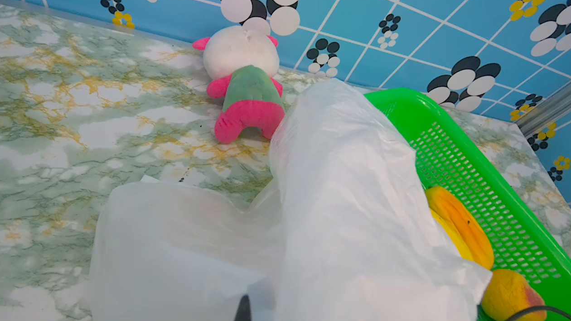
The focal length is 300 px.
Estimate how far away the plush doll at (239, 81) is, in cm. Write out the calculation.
True span: about 15.7 cm
Edges: (233, 26), (245, 127)
Apparent span = sqrt((245 - 233)^2 + (127 - 26)^2) = 102 px
Distance = focal length * true span / apparent span = 300 * 15.7 / 102 = 46.2 cm
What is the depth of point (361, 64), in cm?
63.4
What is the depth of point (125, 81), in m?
0.463
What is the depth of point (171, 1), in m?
0.523
